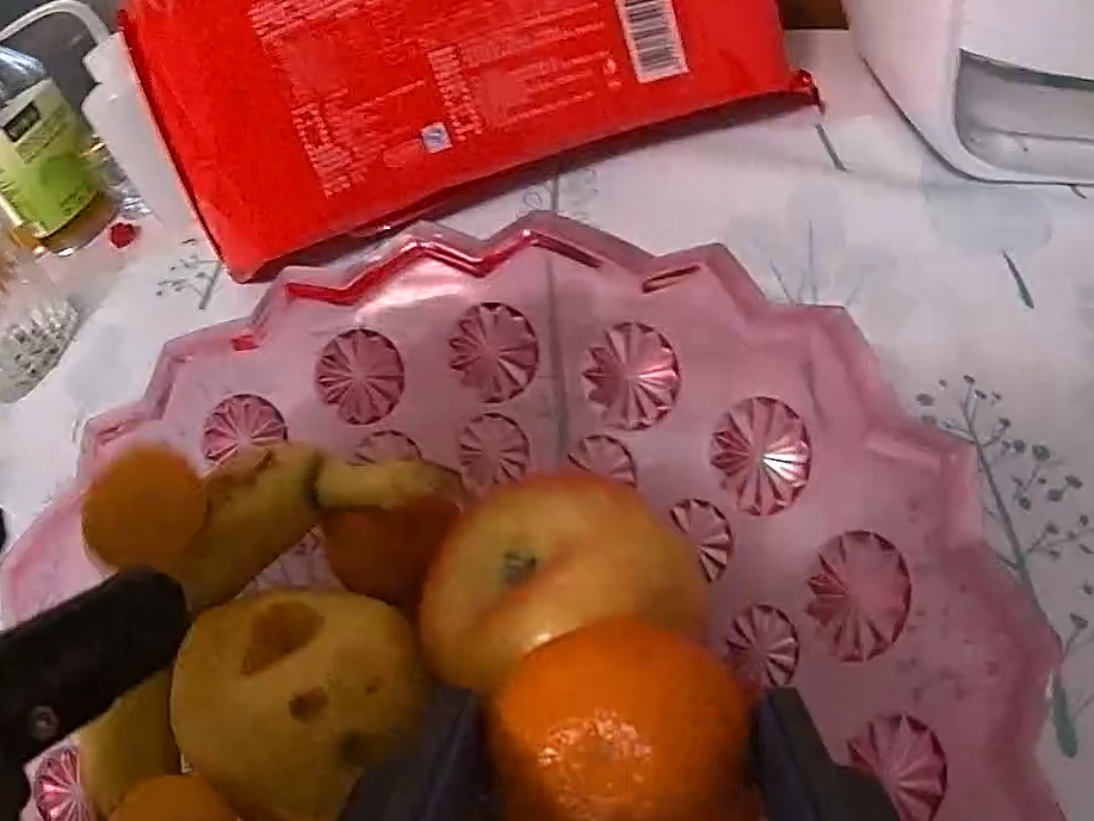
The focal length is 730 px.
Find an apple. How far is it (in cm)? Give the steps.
Position in the image: (544, 559)
Endpoints: (418, 614), (680, 538)
Apparent span = sqrt((680 - 418)^2 + (614 - 538)^2) = 273 px
Physical span ≈ 6.2 cm
Depth = focal length * physical span / apparent span = 730 * 6.2 / 273 = 16.6 cm
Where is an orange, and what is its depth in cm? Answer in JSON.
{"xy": [617, 730], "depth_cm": 10.6}
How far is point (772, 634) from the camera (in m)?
0.173
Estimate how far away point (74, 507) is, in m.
0.181
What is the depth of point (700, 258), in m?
0.177
